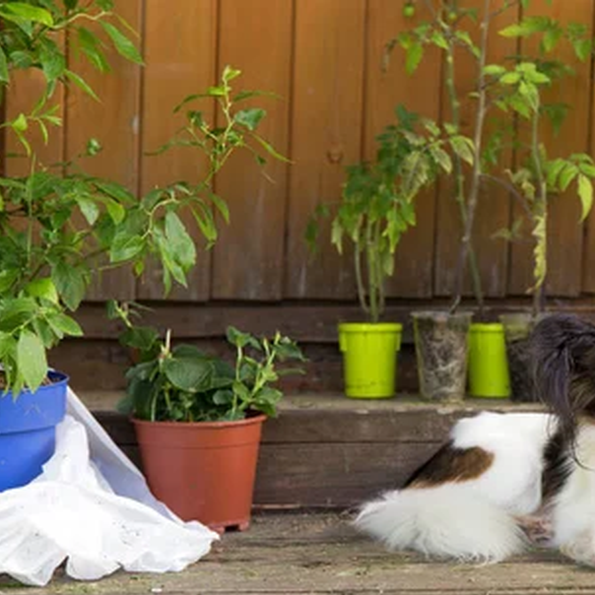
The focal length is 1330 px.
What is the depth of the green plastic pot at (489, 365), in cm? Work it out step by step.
Edge pixels: (489, 322), (490, 399)
Physical size ≈ 23.4 cm
Size in the image = √((490 - 489)² + (399 - 322)²) = 77 px
Depth = focal length × physical size / size in the image = 1330 × 23.4 / 77 = 404.2 cm
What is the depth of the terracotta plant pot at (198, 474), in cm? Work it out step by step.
Edge pixels: (131, 421), (265, 421)
Physical size ≈ 34.1 cm
Size in the image = 265 - 131 = 134 px
Depth = focal length × physical size / size in the image = 1330 × 34.1 / 134 = 338.5 cm
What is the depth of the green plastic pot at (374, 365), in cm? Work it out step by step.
Edge pixels: (370, 322), (370, 399)
Physical size ≈ 22.9 cm
Size in the image = 399 - 322 = 77 px
Depth = focal length × physical size / size in the image = 1330 × 22.9 / 77 = 395.5 cm
